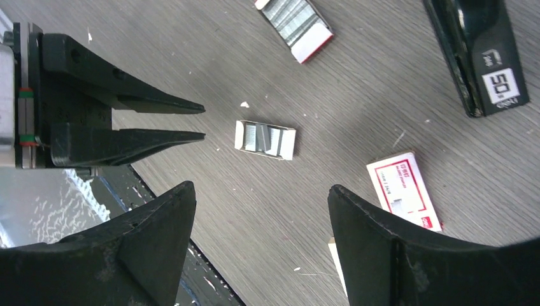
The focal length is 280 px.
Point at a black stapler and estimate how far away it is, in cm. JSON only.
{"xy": [469, 21], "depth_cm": 15.6}
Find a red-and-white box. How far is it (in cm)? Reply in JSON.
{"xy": [394, 171], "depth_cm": 21.9}
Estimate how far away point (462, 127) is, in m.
0.207
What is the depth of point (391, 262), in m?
0.075
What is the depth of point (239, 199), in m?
0.316
